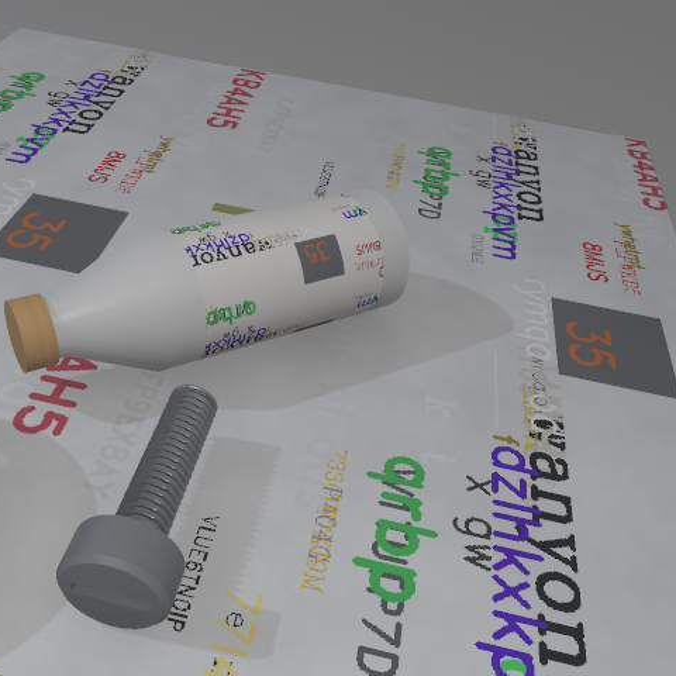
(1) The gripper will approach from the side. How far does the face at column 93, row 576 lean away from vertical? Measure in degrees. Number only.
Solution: 0
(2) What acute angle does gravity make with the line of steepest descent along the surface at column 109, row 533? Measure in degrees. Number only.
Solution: 78
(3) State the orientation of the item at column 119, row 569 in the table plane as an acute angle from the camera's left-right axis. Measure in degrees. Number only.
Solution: 81
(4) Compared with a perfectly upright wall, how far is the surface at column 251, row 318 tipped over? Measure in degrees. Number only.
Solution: 5
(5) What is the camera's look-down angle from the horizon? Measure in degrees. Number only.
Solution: 39
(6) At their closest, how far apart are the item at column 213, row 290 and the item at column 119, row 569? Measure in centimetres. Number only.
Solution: 1.9
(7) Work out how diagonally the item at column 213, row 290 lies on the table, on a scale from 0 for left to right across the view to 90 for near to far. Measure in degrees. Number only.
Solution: 33
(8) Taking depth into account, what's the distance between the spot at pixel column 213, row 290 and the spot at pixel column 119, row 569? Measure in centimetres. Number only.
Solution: 12.7
